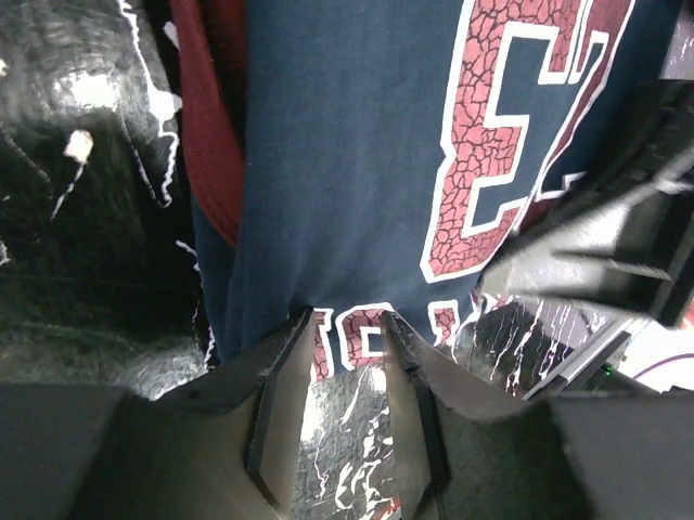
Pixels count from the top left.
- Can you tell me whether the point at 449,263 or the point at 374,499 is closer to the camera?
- the point at 449,263
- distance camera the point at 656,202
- 180 mm
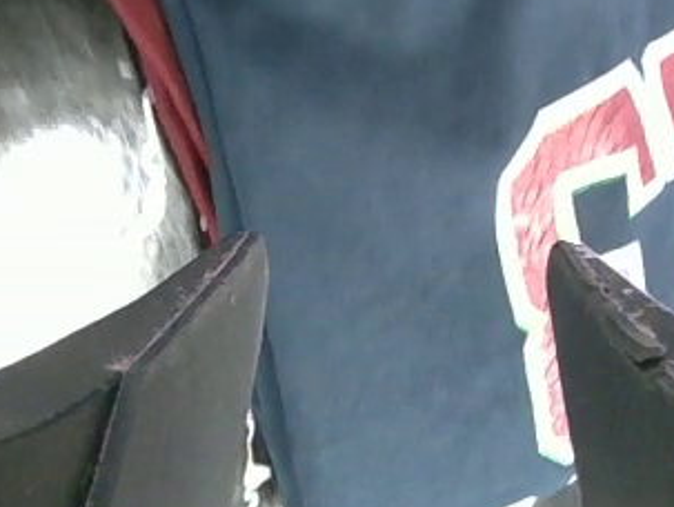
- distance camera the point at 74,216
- 215 mm
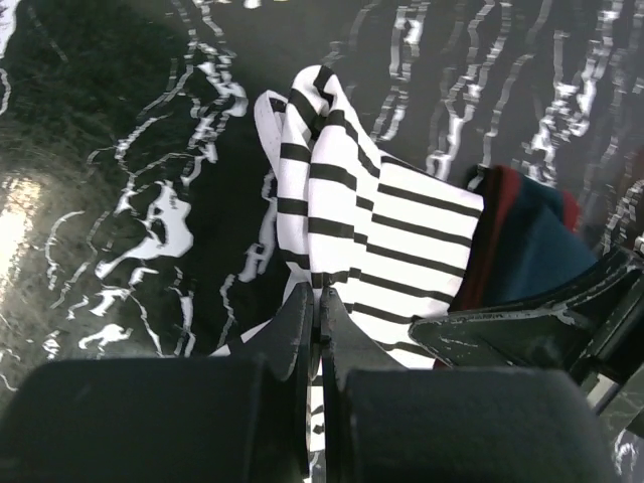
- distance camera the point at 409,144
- 268 mm
